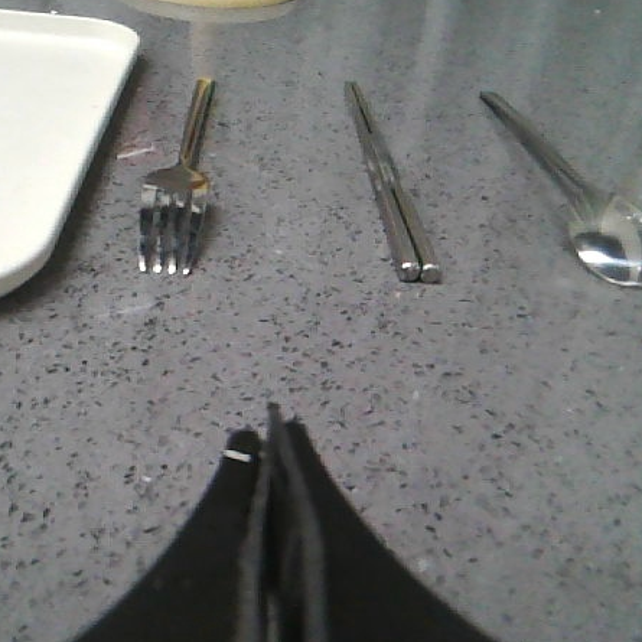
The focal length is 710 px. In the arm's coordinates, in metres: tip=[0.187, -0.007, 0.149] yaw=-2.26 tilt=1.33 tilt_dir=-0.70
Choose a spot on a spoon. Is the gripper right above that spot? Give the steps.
Spoon: pixel (587, 204)
Going straight down, the gripper lands at: (268, 631)
Gap right in the picture ~ 0.133 m
Gap up in the picture ~ 0.186 m
Picture right, in the arm's axes = (cos(yaw), sin(yaw)) = (cos(-2.26), sin(-2.26)) = (-0.636, -0.772)
Picture up, in the arm's axes = (-sin(yaw), cos(yaw)) = (0.772, -0.636)
Move = gap right * picture right + gap up * picture up = 0.133 * (-0.636, -0.772) + 0.186 * (0.772, -0.636) = (0.059, -0.221) m
Goal = tip + move = (0.187, -0.007) + (0.059, -0.221) = (0.246, -0.228) m
Length of the move = sqrt(0.059**2 + (-0.221)**2) = 0.229 m
Lined up (within 0.02 m)? 0.229 >= 0.02, so no
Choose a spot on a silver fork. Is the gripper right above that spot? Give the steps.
Silver fork: pixel (178, 191)
Going straight down, the gripper lands at: (268, 631)
Gap right in the picture ~ -0.032 m
Gap up in the picture ~ 0.150 m
Picture right, in the arm's axes = (cos(yaw), sin(yaw)) = (cos(-2.26), sin(-2.26)) = (-0.636, -0.772)
Picture up, in the arm's axes = (-sin(yaw), cos(yaw)) = (0.772, -0.636)
Move = gap right * picture right + gap up * picture up = -0.032 * (-0.636, -0.772) + 0.150 * (0.772, -0.636) = (0.136, -0.071) m
Goal = tip + move = (0.187, -0.007) + (0.136, -0.071) = (0.323, -0.078) m
Length of the move = sqrt(0.136**2 + (-0.071)**2) = 0.153 m
Lined up (within 0.02 m)? 0.153 >= 0.02, so no
